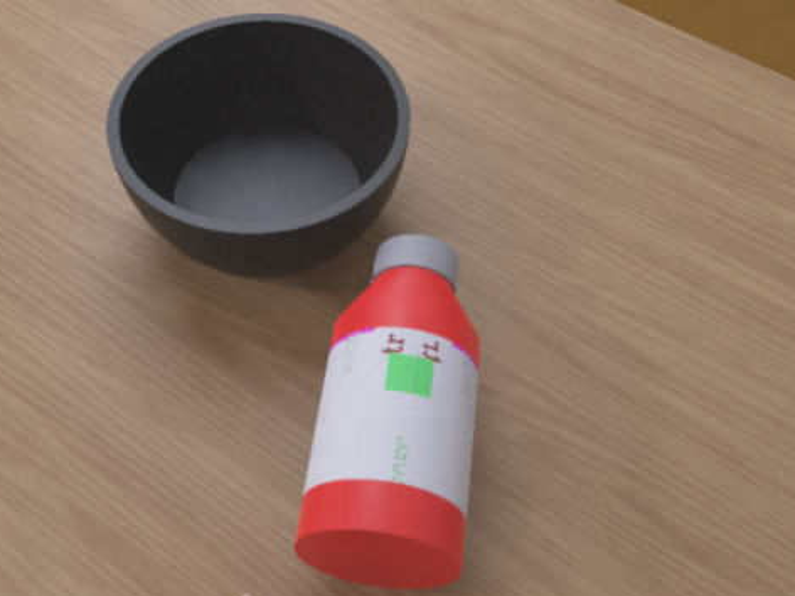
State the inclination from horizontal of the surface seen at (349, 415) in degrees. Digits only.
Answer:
34
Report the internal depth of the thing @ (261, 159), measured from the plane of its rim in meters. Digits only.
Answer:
0.045
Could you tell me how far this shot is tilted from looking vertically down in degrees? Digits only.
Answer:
34
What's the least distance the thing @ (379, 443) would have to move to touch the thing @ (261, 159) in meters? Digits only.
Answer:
0.010
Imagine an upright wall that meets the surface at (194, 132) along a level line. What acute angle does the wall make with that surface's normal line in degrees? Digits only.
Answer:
62
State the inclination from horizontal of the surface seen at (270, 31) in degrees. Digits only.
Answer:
87
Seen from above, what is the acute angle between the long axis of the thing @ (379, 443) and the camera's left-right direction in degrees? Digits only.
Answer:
83
